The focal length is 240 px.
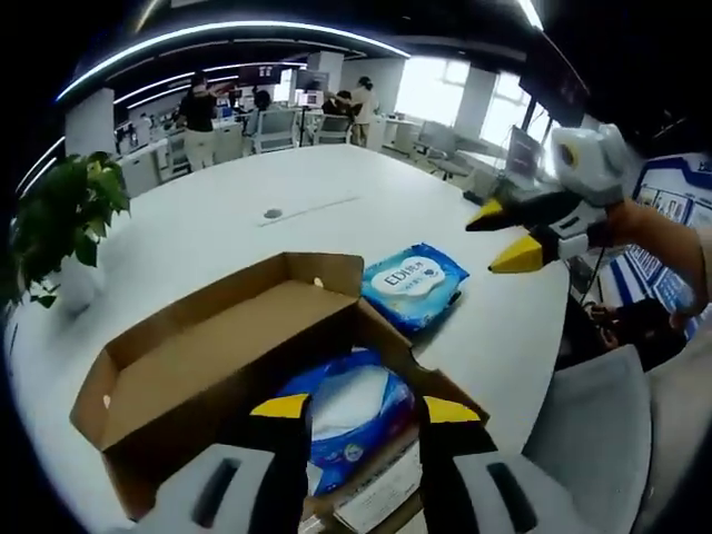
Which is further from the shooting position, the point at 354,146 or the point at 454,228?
the point at 354,146

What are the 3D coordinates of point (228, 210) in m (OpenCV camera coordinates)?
(-0.321, -0.185, 0.454)

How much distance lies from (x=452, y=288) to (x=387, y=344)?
0.15 m

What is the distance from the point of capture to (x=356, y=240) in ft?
1.41

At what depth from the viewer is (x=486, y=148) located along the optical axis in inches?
126.17

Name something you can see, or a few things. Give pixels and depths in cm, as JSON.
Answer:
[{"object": "white round table", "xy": [223, 239], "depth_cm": 37.9}]

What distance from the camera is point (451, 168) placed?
8.152 ft

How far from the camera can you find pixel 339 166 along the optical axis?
0.75m

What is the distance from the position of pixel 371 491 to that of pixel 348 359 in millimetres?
117

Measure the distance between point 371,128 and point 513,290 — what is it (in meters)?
3.74

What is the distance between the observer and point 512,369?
27.8 cm

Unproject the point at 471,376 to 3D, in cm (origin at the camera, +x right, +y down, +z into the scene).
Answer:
(13.3, 11.0, 26.5)

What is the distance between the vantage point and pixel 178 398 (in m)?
0.12

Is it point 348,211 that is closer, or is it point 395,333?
point 395,333

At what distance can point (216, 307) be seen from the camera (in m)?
0.25

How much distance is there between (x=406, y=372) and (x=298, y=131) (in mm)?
2859

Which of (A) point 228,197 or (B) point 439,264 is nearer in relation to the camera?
(B) point 439,264

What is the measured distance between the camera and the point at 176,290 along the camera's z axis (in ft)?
0.92
